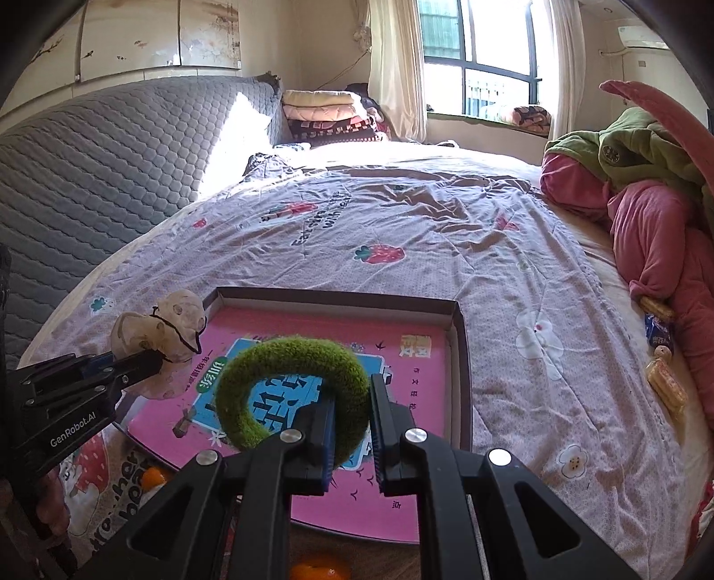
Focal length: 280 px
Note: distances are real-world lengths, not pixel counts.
Calculate the distance from the point at (x=500, y=270) to the point at (x=358, y=477). Answer in a sentence. -> I get 33.9 centimetres.
Could you work out the distance between the point at (x=583, y=310) and the point at (x=496, y=116)? Tell me briefly. -> Straight line: 316.1 centimetres.
Camera-wise, the point at (x=583, y=310) or the point at (x=358, y=477), which is closer? Tell me briefly. -> Looks like the point at (x=358, y=477).
Please verify whether the lens is less than 400 centimetres from the point at (x=496, y=116). Answer yes or no. -> yes
